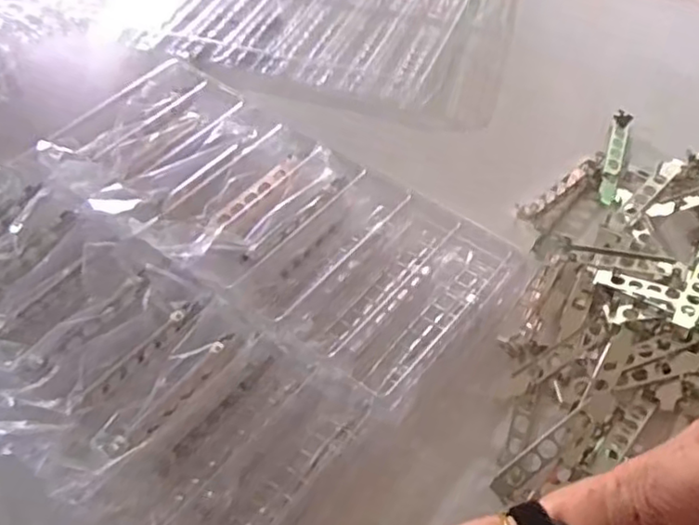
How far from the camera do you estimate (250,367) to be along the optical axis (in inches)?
19.71

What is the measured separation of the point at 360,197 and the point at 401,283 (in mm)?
101

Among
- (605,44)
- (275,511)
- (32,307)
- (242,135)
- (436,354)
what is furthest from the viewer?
(605,44)

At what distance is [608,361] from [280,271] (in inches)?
11.14

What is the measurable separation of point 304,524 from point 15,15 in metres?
0.615

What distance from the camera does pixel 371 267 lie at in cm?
55.2

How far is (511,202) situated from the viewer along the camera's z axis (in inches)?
24.60

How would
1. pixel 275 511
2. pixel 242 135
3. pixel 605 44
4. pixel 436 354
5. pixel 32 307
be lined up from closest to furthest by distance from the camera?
1. pixel 275 511
2. pixel 436 354
3. pixel 32 307
4. pixel 242 135
5. pixel 605 44

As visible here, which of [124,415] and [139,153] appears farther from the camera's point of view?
[139,153]

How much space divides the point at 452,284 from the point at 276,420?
0.569ft

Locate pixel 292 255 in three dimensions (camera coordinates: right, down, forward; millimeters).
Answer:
(-43, -4, 575)

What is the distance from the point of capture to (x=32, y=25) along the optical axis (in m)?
0.786

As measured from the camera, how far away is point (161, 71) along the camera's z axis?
71.2 cm

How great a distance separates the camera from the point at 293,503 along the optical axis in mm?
448

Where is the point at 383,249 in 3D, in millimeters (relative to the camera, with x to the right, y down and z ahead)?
(34, -9, 562)

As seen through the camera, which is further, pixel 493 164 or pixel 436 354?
pixel 493 164

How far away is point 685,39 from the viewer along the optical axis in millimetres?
748

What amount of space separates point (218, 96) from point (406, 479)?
1.441 feet

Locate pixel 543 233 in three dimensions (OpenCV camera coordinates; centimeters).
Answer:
(18.1, -2.6, 57.4)

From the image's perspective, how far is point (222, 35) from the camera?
0.824 metres

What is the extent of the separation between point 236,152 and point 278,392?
0.237 metres

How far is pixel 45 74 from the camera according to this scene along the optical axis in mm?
835

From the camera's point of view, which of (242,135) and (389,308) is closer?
(389,308)
